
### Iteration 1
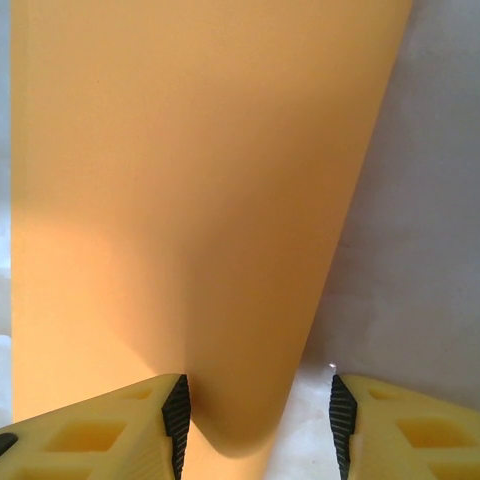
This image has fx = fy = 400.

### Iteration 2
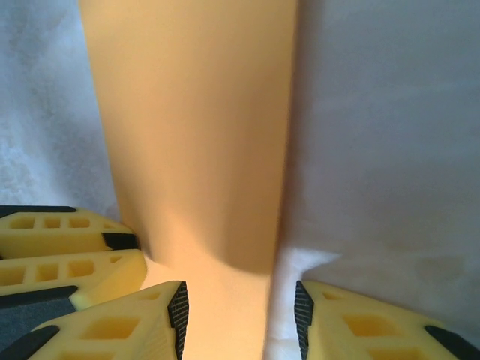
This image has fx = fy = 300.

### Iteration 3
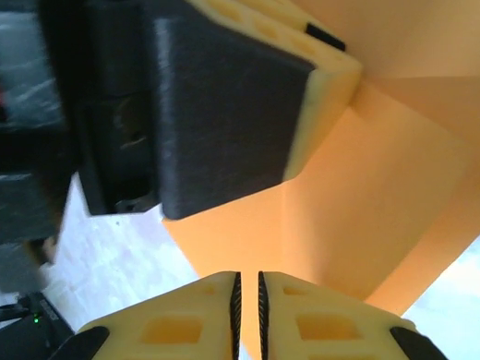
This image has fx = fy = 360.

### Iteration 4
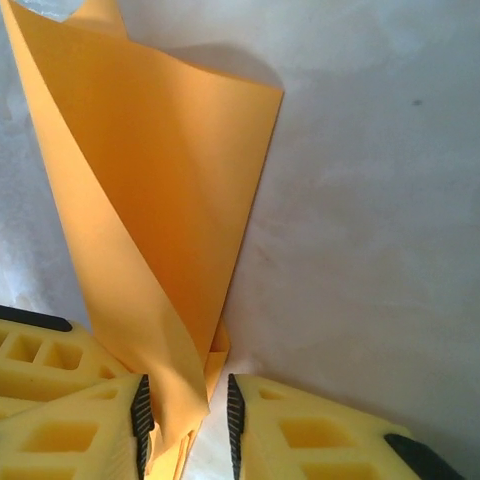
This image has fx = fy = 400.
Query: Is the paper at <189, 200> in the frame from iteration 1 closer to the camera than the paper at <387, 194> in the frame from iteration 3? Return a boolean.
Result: true

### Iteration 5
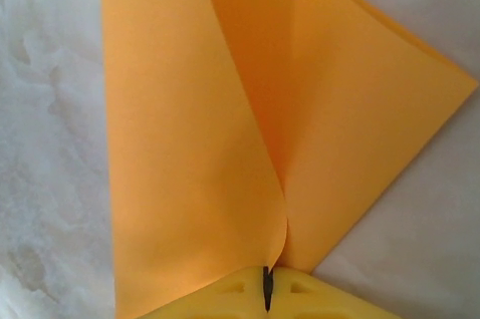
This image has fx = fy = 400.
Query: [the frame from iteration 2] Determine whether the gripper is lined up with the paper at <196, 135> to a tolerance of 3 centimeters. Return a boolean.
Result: false

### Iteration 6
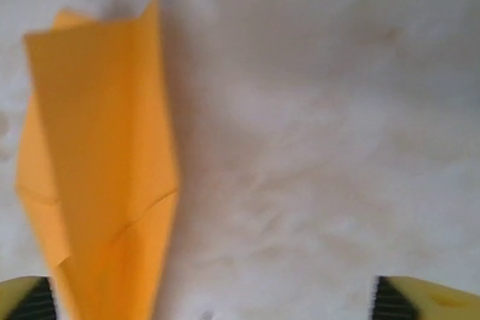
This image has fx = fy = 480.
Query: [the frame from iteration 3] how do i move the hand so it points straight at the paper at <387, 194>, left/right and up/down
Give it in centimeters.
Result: right by 4.6 centimeters, up by 0.6 centimeters
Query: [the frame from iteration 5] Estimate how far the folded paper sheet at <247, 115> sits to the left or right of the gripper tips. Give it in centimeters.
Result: left by 0.5 centimeters
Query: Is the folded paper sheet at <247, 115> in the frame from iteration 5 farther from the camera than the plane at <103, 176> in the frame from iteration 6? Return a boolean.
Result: false
